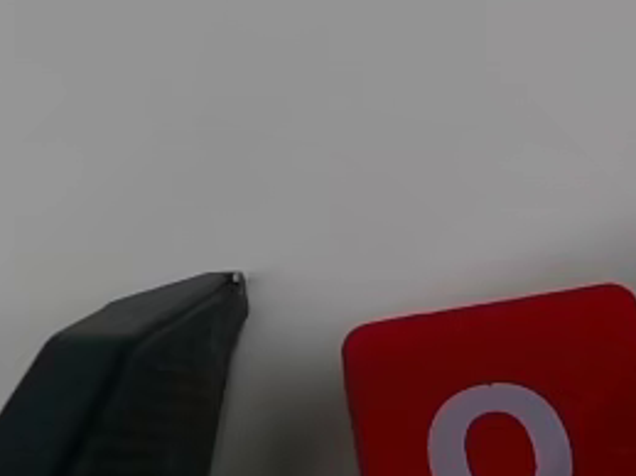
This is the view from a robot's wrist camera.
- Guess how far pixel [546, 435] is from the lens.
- Pixel [546, 435] sits about 9.0 cm away.
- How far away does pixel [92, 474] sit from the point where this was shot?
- Maybe 6.9 cm.
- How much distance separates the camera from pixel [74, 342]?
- Close to 7.8 cm.
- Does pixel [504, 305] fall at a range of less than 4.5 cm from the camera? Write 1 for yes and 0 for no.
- 0
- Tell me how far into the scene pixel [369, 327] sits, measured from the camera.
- Depth: 9.6 cm.
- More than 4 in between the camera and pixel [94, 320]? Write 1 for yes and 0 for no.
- 0
